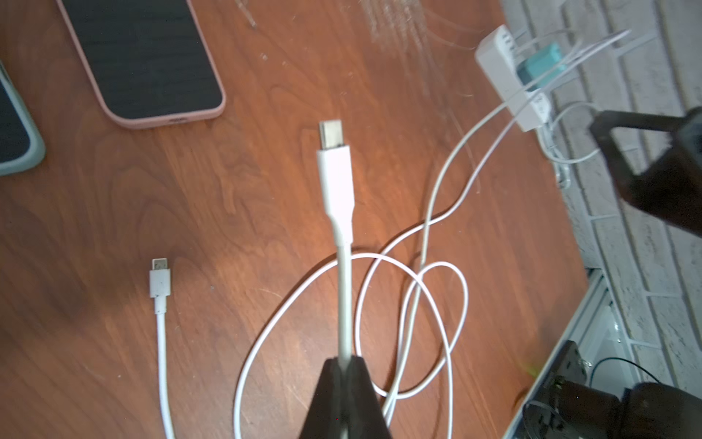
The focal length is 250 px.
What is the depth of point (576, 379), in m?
0.39
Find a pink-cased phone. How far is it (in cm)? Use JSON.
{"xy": [178, 117], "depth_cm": 17.4}
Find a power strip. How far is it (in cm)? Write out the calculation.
Position in the image: (495, 53)
Endpoints: (487, 36), (542, 125)
Size in the image = √((542 - 487)² + (125 - 36)²) = 105 px
True size ≈ 16.4 cm
Distance from the camera = focal length · true size / size in the image = 250 · 16.4 / 105 = 39.0 cm
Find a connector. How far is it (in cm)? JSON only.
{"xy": [159, 275], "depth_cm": 16.0}
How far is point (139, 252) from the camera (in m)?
0.16
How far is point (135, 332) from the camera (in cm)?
15.3
